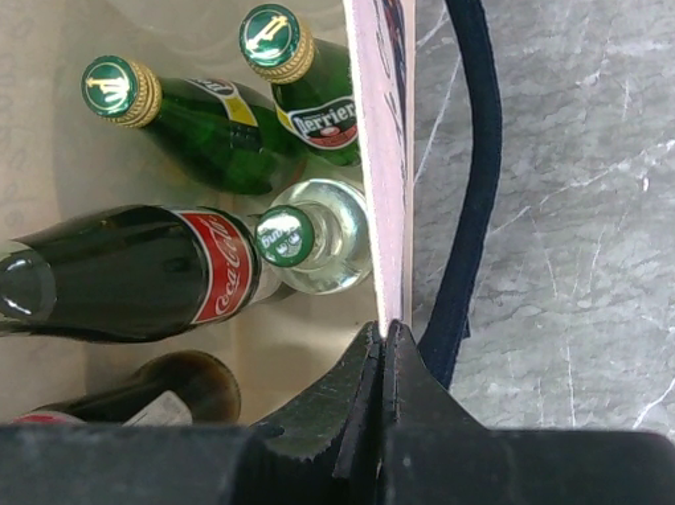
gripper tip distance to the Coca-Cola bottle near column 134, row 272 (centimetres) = 11
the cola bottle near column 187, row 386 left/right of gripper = left
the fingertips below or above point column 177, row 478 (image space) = above
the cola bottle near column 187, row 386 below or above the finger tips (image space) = below
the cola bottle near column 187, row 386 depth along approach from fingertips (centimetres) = 4
